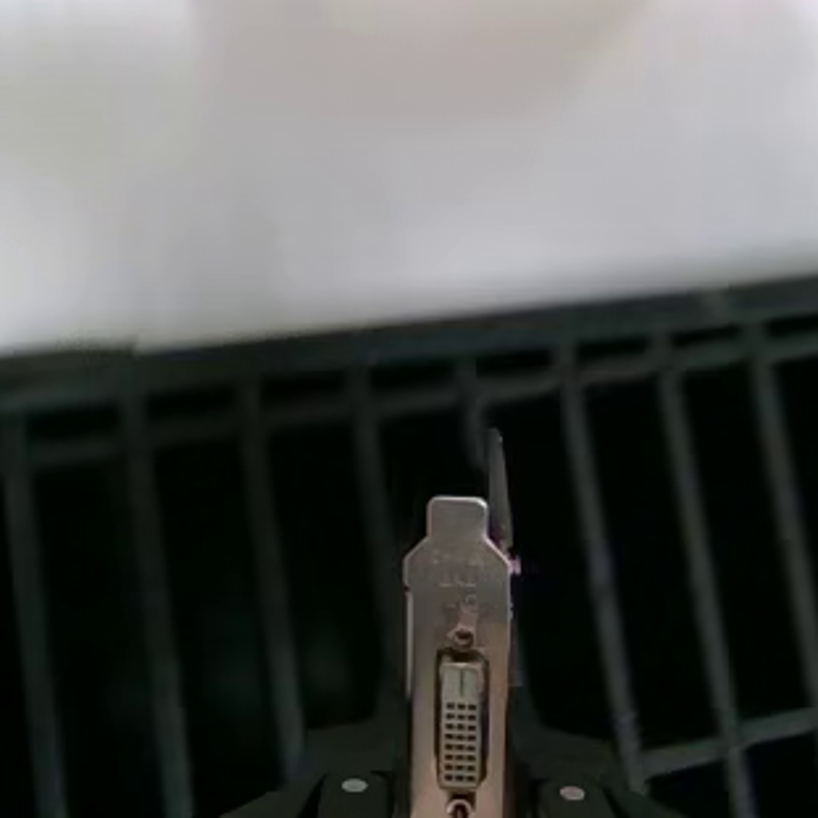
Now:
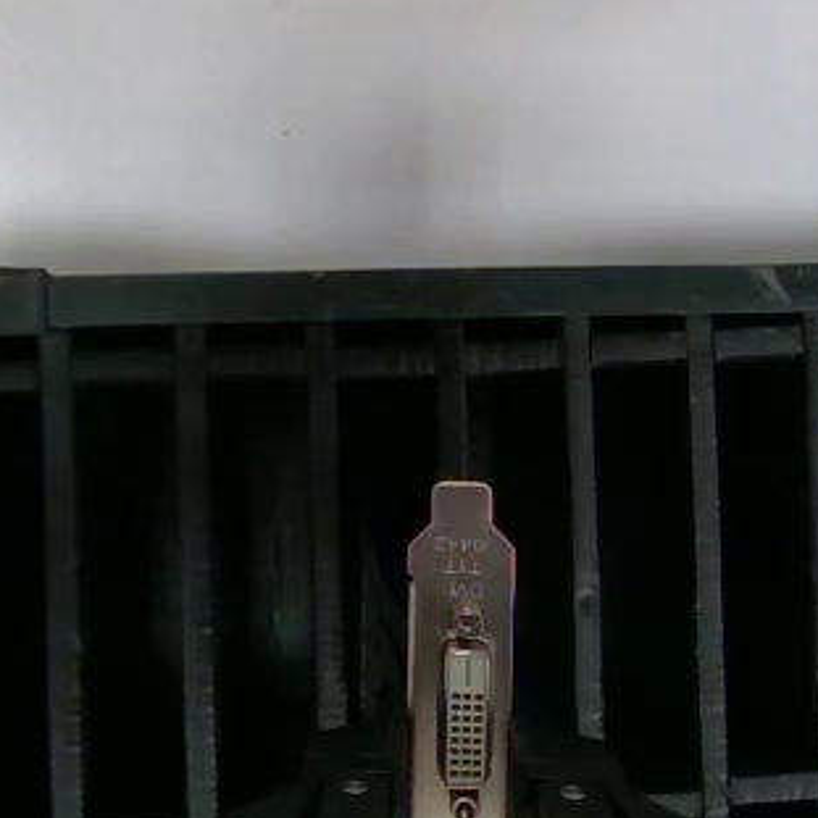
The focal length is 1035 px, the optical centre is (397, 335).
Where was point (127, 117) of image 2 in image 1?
[132, 228]
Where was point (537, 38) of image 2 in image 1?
[478, 133]
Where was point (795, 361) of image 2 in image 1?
[739, 368]
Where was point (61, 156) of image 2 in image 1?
[76, 267]
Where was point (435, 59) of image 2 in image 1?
[394, 157]
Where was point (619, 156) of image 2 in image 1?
[558, 226]
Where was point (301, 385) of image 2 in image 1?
[340, 429]
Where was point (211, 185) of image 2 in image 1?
[212, 281]
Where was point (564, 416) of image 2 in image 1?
[562, 431]
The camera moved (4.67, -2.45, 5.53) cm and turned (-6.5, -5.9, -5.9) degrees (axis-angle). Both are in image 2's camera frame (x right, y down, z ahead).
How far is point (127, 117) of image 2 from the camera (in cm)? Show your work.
Match in image 1: (132, 228)
Lens distortion: small
With the camera's turn undone = (132, 228) rotated by (6.5, 5.9, 5.9) degrees = (257, 89)
Shift in x = 257 - 127 = 130 px
Pixels from centre = 257 - 397 = -140 px
Depth = (focal length · move right - pixels from centre · move ahead) / shift = (1035 · 4.67 - (-140) · 5.53) / 130 = (4833.45 - (-774.2)) / 130 = 5607.65 / 130 = 43.1 cm
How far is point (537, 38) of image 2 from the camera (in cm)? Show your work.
Match in image 1: (478, 133)
Lens distortion: small
With the camera's turn undone = (478, 133) rotated by (6.5, 5.9, 5.9) degrees = (618, 20)
Shift in x = 618 - 537 = 81 px
Pixels from centre = 618 - 397 = 221 px
Depth = (focal length · move right - pixels from centre · move ahead) / shift = (1035 · 4.67 - 221 · 5.53) / 81 = (4833.45 - 1222.13) / 81 = 3611.32 / 81 = 44.6 cm
